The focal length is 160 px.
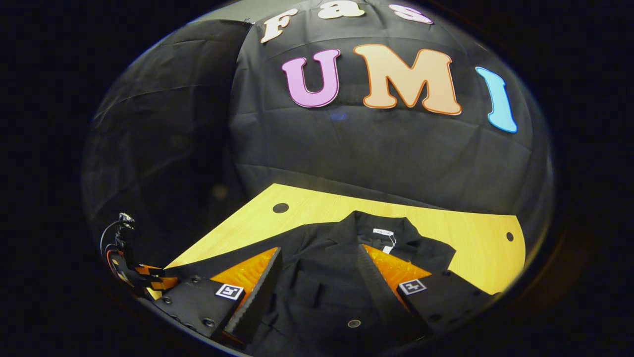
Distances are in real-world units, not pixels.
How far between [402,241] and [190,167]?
97.1 centimetres

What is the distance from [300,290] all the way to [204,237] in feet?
1.17

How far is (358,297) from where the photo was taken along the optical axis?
0.758 ft

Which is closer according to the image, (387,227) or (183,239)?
(387,227)

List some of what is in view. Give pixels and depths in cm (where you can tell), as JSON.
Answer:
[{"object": "small white tag", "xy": [384, 232], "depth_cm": 37.9}, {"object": "light wooden table", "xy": [460, 223]}]

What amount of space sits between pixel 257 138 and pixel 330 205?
2.031ft

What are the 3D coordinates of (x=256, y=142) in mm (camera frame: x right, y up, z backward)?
(-327, 338, -852)

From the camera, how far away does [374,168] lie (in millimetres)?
605

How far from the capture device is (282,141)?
77.2cm

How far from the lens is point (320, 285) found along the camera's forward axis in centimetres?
26.8

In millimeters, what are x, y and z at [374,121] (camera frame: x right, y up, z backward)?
(216, 298, -504)

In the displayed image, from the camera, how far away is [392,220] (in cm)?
40.4

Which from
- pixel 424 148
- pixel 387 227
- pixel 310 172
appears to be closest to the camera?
pixel 387 227

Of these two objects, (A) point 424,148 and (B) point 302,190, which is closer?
(A) point 424,148

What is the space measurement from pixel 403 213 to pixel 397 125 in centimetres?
33.7

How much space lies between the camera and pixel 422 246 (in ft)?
0.99

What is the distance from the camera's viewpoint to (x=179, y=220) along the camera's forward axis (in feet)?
2.16

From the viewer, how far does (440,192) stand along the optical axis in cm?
48.5
